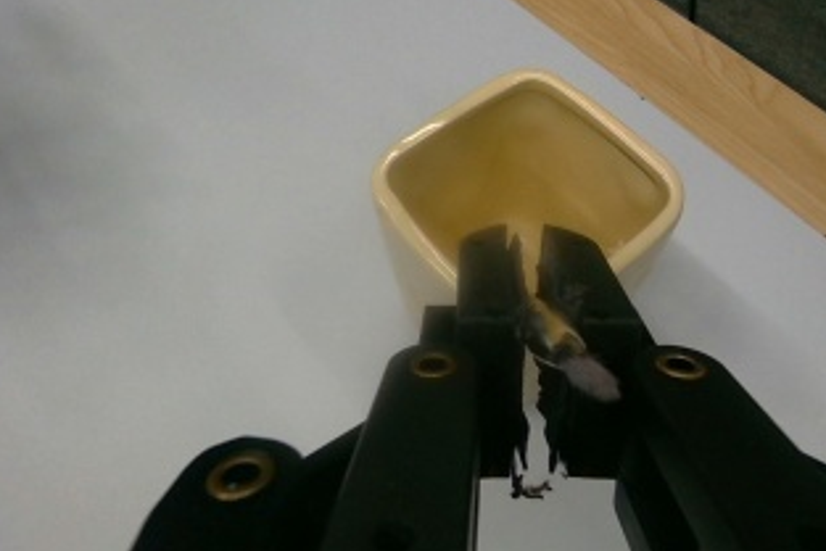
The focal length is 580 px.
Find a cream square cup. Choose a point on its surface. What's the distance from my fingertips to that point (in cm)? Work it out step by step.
Where the fingertips would meet: at (511, 283), depth ~ 11.2 cm
Cream square cup: at (523, 162), depth ~ 24.7 cm
Ahead = object depth - fingertip depth = 24.7 - 11.2 = 13.5 cm
Right of the fingertips ~ 1.6 cm
Down from the fingertips ~ -4.4 cm
Total distance = sqrt(ahead**2 + right**2 + down**2) = sqrt(13.5**2 + 1.6**2 + (-4.4)**2) = 14.3 cm
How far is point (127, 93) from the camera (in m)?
0.353
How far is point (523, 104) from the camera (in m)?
0.215
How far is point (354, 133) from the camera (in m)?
0.336
